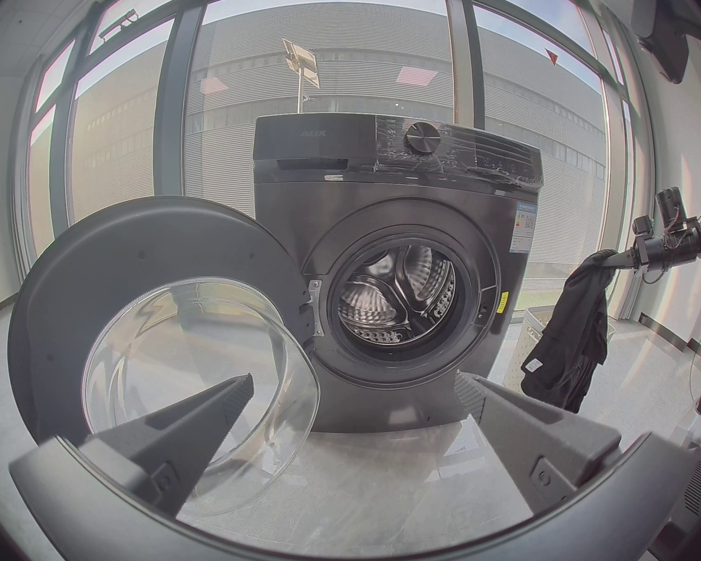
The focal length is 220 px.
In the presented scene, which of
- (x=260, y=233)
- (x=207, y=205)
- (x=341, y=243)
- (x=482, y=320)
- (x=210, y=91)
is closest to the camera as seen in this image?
(x=207, y=205)

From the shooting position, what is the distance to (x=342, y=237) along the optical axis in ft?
1.273

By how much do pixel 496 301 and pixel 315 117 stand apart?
1.771 feet

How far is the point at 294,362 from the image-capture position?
27.7cm

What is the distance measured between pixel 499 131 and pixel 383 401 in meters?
1.292

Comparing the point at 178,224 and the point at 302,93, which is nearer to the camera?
the point at 178,224

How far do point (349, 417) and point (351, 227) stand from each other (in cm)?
52.7

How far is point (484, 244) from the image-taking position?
39.6 centimetres

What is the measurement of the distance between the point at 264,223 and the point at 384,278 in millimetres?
470

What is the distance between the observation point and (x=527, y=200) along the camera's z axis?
1.174 feet

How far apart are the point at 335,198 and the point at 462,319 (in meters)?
0.385

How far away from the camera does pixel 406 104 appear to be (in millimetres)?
806

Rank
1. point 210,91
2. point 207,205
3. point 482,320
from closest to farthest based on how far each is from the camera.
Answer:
point 207,205
point 482,320
point 210,91

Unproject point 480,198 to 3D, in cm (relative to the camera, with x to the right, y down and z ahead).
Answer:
(24.9, -15.5, 35.6)

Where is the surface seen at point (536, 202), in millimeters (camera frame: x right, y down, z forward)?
(408, -166, 360)

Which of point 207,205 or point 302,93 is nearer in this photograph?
point 207,205

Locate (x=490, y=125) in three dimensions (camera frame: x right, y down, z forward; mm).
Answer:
(693, -753, 784)

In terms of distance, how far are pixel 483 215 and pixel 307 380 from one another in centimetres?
42.4

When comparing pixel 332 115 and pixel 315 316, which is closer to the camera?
pixel 332 115

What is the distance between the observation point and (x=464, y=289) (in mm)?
438

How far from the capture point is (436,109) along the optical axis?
0.813 m

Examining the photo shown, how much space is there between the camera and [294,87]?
30.49 inches

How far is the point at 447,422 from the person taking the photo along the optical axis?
610 millimetres
